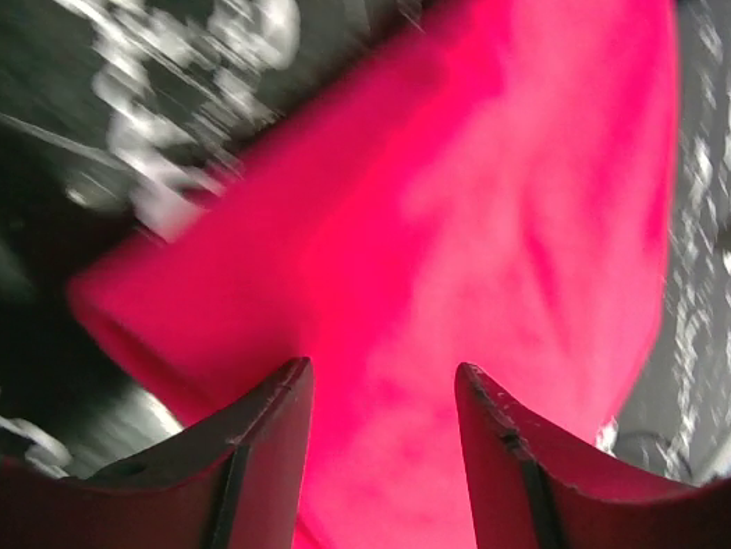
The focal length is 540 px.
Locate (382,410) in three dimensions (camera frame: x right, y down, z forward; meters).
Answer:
(0.005, 0.043, 0.171)

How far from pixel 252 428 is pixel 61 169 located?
0.08m

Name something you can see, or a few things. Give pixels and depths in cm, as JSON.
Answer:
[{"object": "shirt", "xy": [501, 215], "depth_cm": 19.3}]

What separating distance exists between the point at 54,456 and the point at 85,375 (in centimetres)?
2.2

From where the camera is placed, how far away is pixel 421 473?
0.18 meters

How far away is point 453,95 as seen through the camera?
17.1 cm

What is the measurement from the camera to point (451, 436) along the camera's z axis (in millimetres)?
193

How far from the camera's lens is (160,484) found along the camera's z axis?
2.55 inches

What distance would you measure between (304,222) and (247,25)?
0.05 meters

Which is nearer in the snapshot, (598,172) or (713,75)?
(598,172)

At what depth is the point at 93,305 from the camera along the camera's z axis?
13.2 cm

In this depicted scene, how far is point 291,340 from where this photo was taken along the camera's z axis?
0.15 metres

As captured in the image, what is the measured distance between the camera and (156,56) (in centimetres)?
13.4

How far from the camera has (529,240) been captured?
0.671ft

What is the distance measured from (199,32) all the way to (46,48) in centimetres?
3.5

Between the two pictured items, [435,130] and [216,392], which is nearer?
[216,392]

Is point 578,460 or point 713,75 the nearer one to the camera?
point 578,460

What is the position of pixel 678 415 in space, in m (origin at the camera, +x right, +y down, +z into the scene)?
(0.278, 0.125, 0.460)
